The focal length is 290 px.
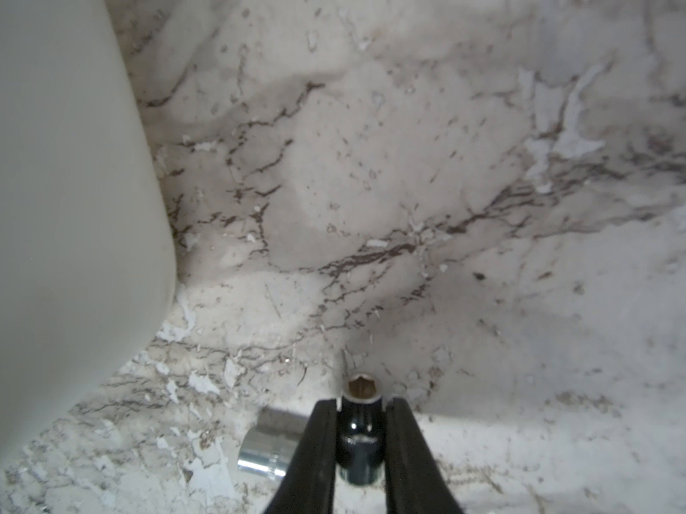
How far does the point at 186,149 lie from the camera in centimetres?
9.2

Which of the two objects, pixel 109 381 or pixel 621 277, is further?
pixel 109 381

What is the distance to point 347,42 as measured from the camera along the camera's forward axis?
77 mm

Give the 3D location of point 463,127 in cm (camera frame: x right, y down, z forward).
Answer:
(3.3, -3.2, 7.6)

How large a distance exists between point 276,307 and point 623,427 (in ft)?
0.386

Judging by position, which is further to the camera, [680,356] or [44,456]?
[44,456]

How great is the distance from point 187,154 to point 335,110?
49mm

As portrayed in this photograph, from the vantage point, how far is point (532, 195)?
7.7 centimetres

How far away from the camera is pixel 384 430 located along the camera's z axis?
3.24 inches

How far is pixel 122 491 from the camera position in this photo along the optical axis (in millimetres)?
142

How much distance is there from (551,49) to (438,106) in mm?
28

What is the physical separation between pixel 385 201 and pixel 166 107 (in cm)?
7.2

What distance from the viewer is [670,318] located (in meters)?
0.078

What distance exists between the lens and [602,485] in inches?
3.75

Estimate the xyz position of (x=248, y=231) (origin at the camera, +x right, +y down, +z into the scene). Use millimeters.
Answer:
(-30, -8, 95)

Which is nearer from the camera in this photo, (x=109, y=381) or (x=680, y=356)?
(x=680, y=356)

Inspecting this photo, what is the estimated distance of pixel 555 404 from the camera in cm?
9.1

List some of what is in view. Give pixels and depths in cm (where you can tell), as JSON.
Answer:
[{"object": "marble desktop", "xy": [429, 178], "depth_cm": 8.1}, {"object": "small dark socket", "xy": [361, 388]}]
